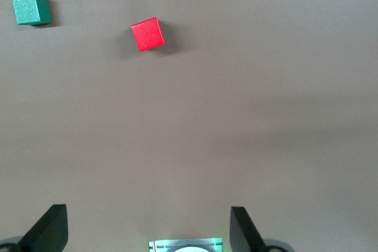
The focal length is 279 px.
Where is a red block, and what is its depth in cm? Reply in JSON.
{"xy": [147, 33], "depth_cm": 54.5}
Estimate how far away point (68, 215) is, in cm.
71.6
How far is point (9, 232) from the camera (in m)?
0.735
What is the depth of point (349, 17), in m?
0.575
